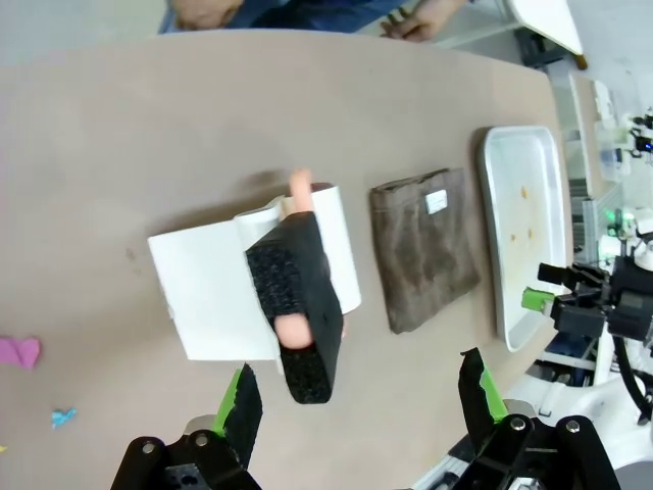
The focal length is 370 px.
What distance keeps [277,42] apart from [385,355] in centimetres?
34.7

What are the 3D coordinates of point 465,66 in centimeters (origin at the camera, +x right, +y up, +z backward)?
(20.7, 27.4, -48.1)

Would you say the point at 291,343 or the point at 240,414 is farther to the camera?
the point at 291,343

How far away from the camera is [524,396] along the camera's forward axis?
0.752 m

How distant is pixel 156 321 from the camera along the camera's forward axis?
0.262 metres

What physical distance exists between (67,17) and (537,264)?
141.5cm

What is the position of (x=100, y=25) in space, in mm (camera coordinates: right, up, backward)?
(-703, 698, -839)

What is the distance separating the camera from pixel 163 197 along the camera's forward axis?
0.860 feet

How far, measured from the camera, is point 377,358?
39.8 cm

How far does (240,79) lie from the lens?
29.1 centimetres

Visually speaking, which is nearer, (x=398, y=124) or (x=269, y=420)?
(x=269, y=420)

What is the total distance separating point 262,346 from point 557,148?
30.20 inches

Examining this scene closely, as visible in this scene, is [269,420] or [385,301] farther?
[385,301]

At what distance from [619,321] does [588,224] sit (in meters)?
1.473

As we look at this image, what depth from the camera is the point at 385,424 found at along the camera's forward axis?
41.5 centimetres

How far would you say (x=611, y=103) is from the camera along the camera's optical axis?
1691 mm

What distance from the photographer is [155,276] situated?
26.1cm

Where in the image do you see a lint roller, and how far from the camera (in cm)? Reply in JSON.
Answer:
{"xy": [302, 305], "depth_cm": 15.6}
